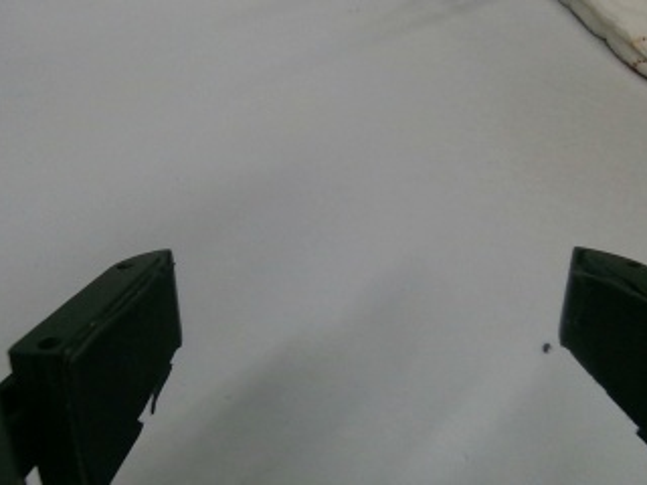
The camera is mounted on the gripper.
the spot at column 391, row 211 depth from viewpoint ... 7.2 inches
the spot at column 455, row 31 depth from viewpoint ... 11.2 inches
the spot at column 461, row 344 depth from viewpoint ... 5.9 inches
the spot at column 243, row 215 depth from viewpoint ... 6.9 inches
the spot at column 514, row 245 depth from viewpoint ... 7.0 inches
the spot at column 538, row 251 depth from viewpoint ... 7.0 inches
